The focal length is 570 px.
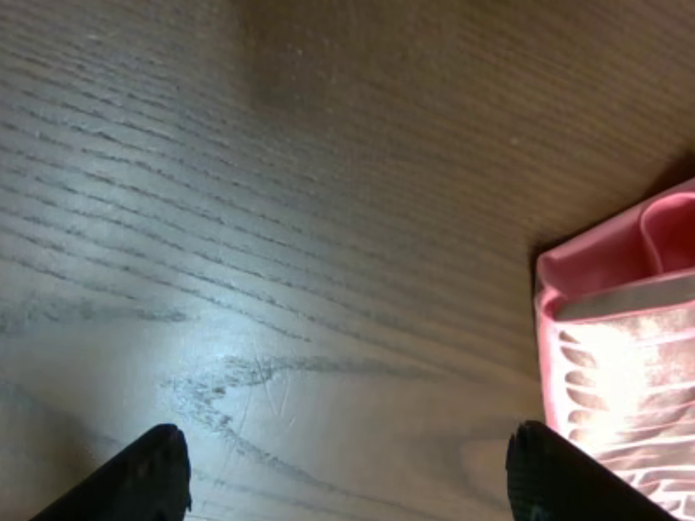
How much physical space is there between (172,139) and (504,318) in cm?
14.4

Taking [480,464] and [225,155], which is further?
[480,464]

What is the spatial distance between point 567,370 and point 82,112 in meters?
0.193

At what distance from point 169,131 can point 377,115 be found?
0.067 metres

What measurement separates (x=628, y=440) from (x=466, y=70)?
0.528 feet

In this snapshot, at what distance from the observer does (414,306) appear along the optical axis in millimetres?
220

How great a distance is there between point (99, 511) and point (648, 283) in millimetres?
190

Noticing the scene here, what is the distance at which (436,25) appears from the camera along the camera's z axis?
0.175 metres

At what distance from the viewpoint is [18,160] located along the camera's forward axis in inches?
6.75

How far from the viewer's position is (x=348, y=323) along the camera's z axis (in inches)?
8.61

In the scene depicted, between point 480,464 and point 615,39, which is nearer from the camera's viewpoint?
point 615,39

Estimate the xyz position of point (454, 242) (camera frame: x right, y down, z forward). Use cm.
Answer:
(4.0, -0.7, 21.1)

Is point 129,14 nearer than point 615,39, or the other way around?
point 129,14

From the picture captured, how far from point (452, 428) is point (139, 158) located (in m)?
0.172

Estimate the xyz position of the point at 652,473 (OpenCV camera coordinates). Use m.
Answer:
(0.128, 0.089, 0.235)

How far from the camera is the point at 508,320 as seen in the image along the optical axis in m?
0.231

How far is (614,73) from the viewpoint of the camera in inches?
7.57

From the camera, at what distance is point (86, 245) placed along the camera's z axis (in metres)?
0.187

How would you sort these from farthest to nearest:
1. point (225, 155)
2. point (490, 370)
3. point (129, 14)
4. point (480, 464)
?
1. point (480, 464)
2. point (490, 370)
3. point (225, 155)
4. point (129, 14)

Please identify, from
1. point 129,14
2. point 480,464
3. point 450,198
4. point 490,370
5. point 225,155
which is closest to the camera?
point 129,14

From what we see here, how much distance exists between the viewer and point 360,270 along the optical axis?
209 millimetres

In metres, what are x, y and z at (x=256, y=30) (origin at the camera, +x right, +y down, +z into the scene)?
(-0.027, -0.069, 0.167)

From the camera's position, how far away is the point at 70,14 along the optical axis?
15.7 cm
